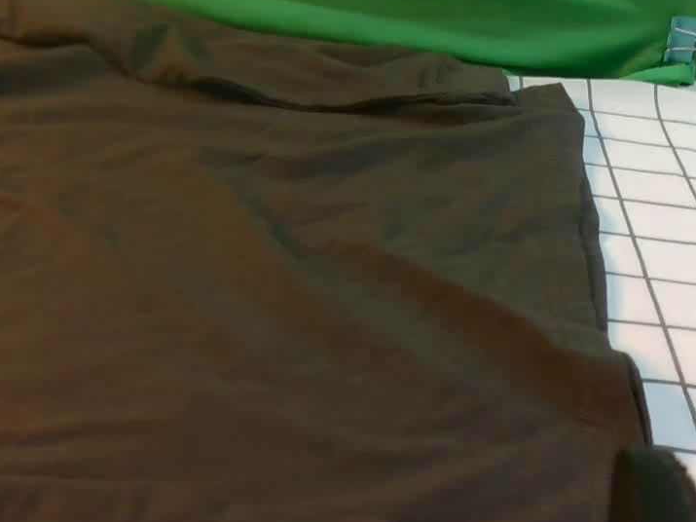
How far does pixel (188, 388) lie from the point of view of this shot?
33.7 cm.

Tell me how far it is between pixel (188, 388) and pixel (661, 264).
24.5 cm.

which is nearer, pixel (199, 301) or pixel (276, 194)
Pixel (199, 301).

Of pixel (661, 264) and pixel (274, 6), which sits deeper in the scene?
Pixel (274, 6).

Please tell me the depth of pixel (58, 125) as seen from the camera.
49.0 cm.

